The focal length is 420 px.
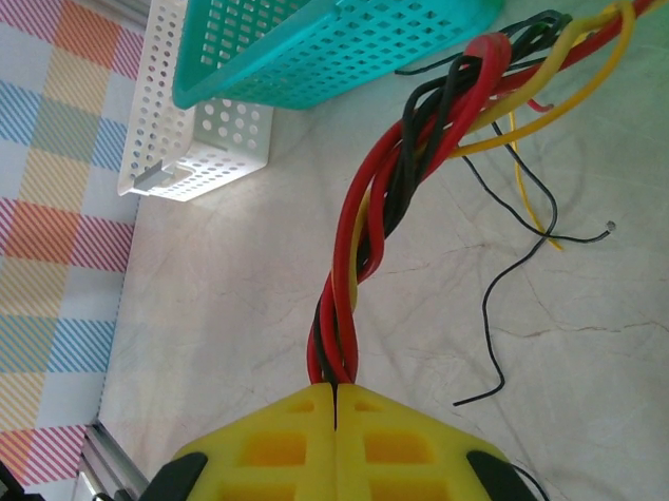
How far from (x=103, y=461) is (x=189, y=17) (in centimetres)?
60.3

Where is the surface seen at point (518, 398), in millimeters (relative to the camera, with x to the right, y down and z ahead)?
(88, 71, 198)

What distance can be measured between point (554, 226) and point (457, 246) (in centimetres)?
5.3

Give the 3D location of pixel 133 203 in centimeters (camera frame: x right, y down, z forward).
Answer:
(-36.5, -8.6, 74.4)

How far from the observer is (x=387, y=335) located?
0.263 m

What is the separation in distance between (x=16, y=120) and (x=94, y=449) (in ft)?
1.723

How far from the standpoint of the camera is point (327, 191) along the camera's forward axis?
0.332 meters

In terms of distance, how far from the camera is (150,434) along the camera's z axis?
0.496m

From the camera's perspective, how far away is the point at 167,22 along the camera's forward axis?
54.6 centimetres

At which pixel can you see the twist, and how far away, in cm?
[360, 245], 10.0 cm

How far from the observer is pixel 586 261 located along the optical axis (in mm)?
188

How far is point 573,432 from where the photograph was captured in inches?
7.07

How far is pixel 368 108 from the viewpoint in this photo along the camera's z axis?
0.314 meters

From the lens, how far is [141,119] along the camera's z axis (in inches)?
20.11

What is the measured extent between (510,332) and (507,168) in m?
0.087

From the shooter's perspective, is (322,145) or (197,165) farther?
(197,165)

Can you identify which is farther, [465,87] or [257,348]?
[257,348]

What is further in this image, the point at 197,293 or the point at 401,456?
the point at 197,293
